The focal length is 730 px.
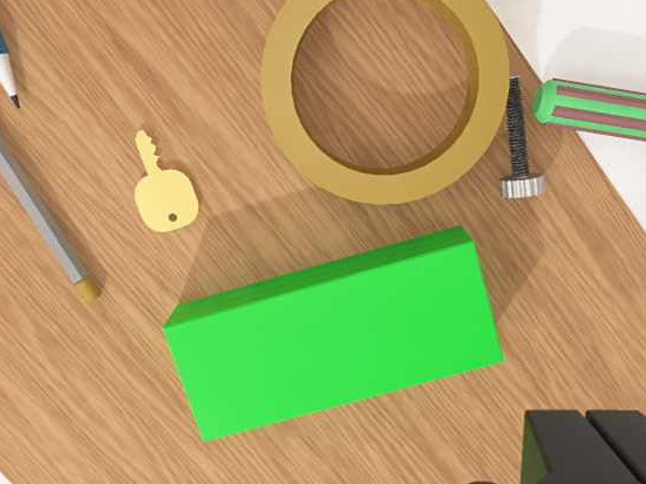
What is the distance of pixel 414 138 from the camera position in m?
0.323

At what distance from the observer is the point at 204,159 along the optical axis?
326 mm

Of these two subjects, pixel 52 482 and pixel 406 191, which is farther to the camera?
pixel 52 482

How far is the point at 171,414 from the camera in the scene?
0.354 m

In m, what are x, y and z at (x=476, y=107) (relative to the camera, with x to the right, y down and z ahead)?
(0.062, -0.055, 0.296)

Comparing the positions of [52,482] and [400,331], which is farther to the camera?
[52,482]

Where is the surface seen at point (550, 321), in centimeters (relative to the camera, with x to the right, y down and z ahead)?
(10.6, 3.7, 34.1)

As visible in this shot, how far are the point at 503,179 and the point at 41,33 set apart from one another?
8.21 inches

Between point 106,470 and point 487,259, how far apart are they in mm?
211

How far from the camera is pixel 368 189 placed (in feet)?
0.998

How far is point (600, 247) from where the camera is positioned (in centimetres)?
33.3

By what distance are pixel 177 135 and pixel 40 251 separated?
0.275 ft

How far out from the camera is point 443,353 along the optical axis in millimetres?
310

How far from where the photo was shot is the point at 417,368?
0.312m

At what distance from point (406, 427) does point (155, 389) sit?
0.122 m

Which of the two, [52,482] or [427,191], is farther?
[52,482]

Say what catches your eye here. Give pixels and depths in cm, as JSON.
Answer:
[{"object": "screwdriver", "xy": [620, 113], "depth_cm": 30.2}, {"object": "block", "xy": [334, 333], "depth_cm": 30.8}, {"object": "key", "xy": [163, 191], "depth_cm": 32.7}, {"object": "pencil", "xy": [28, 198], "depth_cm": 32.3}, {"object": "bolt", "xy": [518, 150], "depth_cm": 31.1}]

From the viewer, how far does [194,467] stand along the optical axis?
1.180ft
